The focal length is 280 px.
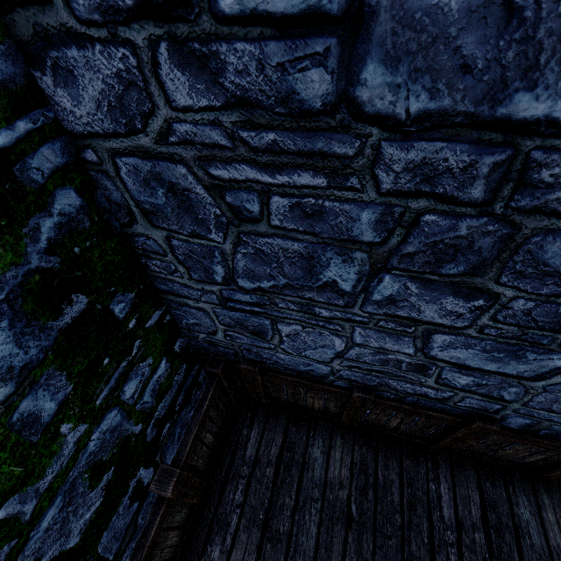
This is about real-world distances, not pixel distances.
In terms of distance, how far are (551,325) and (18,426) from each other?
2496 mm

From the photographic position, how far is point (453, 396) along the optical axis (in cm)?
211

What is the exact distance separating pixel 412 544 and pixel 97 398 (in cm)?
299

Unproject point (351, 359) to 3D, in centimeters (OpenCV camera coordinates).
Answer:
(53, 59, 209)

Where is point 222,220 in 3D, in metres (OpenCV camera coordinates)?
(-0.29, -0.30, 1.38)

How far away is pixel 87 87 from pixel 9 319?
0.96 metres

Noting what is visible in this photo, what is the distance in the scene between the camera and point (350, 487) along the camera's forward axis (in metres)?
2.85

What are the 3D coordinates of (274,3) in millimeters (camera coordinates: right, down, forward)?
(-15, -739, 747)

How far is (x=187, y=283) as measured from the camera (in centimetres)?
189

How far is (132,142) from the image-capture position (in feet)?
3.87

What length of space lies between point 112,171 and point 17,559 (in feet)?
6.31

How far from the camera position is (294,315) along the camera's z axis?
6.03 feet

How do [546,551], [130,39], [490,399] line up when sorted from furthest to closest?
1. [546,551]
2. [490,399]
3. [130,39]

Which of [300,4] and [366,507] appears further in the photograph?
[366,507]

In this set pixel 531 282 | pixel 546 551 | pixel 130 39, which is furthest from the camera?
pixel 546 551

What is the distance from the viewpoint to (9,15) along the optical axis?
36.9 inches

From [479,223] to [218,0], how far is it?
1109 millimetres

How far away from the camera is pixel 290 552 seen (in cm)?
254

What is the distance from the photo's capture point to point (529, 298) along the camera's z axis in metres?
1.25

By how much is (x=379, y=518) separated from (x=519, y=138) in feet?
10.7

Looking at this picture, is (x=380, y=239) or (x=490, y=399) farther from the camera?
(x=490, y=399)

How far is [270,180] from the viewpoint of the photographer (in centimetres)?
114

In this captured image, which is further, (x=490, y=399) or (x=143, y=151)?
(x=490, y=399)
